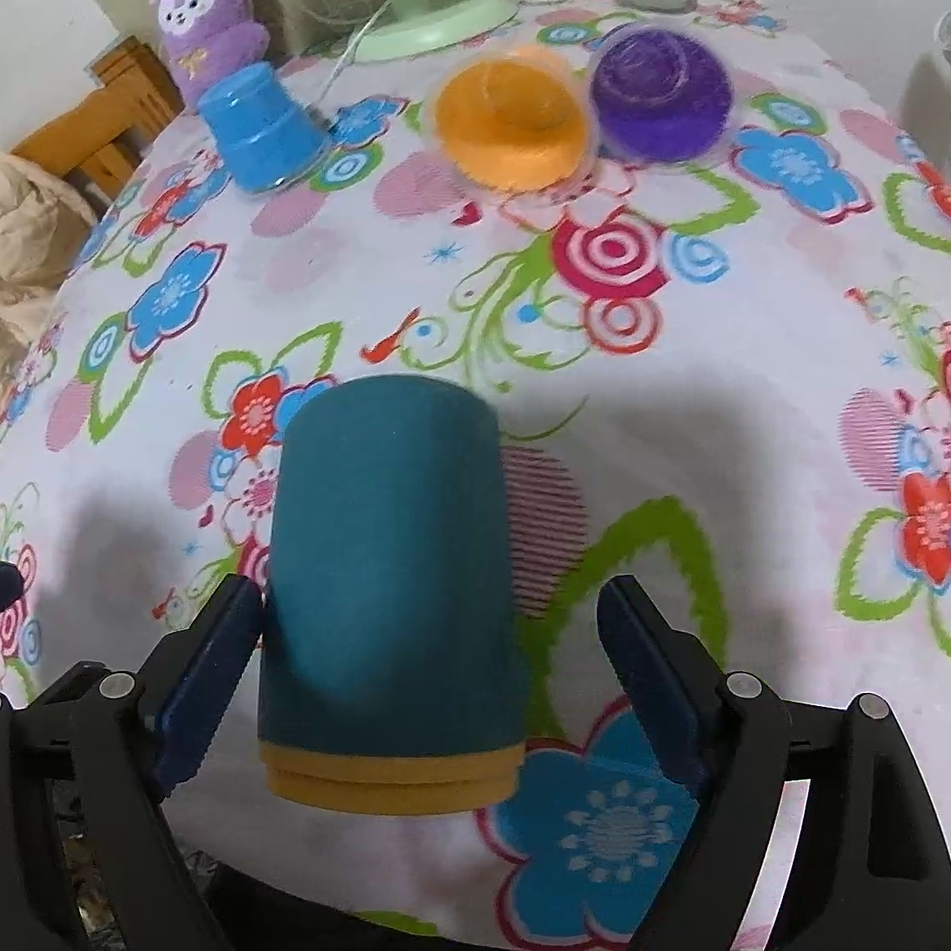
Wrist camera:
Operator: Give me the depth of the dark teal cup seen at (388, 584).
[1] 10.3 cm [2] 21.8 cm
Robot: 1
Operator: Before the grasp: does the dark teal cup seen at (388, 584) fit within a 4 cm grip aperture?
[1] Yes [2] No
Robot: 2
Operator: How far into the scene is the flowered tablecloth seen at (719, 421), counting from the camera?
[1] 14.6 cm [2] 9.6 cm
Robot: 1
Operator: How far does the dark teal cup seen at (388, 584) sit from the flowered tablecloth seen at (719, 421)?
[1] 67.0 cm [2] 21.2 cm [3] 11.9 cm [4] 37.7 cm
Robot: 3
